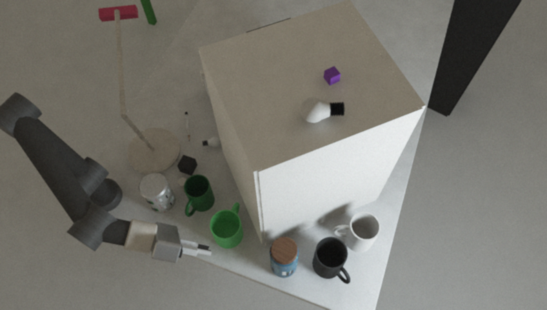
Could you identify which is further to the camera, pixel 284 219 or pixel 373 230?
pixel 373 230

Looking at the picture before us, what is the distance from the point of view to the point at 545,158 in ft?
7.334

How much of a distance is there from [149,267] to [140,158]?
0.926m

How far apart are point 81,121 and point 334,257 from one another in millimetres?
1807

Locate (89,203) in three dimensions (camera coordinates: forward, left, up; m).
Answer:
(0.904, 0.384, -0.101)

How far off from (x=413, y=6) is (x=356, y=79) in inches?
34.42

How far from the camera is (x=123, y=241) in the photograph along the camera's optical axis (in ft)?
2.962

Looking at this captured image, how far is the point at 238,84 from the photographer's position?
83.3 centimetres

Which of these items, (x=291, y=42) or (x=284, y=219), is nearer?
(x=291, y=42)

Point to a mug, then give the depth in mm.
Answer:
[197, 189], 1203 mm

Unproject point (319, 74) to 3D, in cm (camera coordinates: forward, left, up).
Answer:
(84.2, -9.0, 15.7)

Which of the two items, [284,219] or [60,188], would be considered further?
[284,219]

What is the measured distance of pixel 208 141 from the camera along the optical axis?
126.3cm

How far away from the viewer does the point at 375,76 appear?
838 millimetres

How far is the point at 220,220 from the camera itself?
3.753ft

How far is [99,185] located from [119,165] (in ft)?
0.529

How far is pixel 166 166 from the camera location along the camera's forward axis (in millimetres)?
1233

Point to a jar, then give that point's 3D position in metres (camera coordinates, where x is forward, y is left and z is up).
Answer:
(284, 257), at (0.979, -0.024, -0.232)

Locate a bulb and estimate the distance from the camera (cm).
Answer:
(211, 142), 125.8 cm

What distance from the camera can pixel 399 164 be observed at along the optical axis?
1.246 metres
